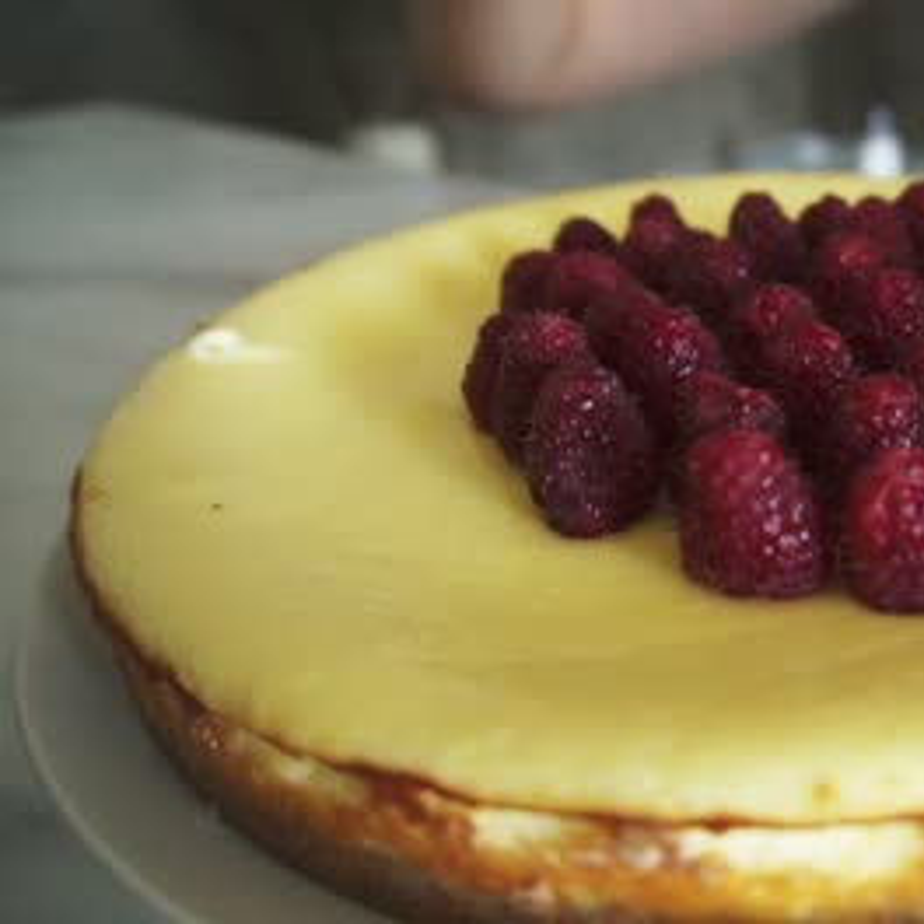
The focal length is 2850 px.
What depth would a depth sensor at the camera report for the raspberry seen at 589,453?
427 millimeters

In three-dimensional space, how far apart are the raspberry topping arrangement seen at 869,393 and the raspberry seen at 589,453?
44 millimeters

How far away does the raspberry topping arrangement seen at 869,393 sit from the point where this was shot?
418 millimeters

Depth estimate for the spot at 694,722, please.
377 millimeters

Camera-to-yellow cake top seen at 729,701 range?
383 millimeters

Tell me the distance between the camera and the spot at 103,673.
442 millimeters

